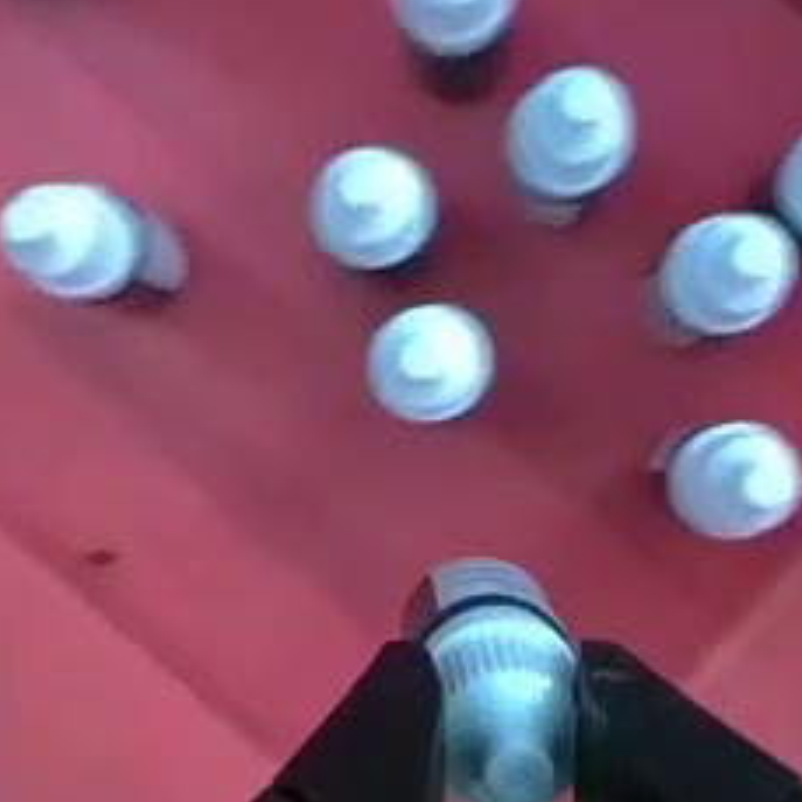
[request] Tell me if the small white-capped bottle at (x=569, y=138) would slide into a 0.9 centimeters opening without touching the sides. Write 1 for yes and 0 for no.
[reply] 0
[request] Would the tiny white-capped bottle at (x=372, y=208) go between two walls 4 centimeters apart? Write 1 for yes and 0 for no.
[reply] 1
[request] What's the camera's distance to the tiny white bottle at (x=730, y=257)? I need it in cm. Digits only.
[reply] 15.7
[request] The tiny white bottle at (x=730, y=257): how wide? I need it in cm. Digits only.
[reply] 2.1
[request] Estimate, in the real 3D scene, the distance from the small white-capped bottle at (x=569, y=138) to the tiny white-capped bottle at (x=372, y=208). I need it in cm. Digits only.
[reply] 2.9
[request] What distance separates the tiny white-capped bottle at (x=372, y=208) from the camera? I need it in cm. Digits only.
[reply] 16.4
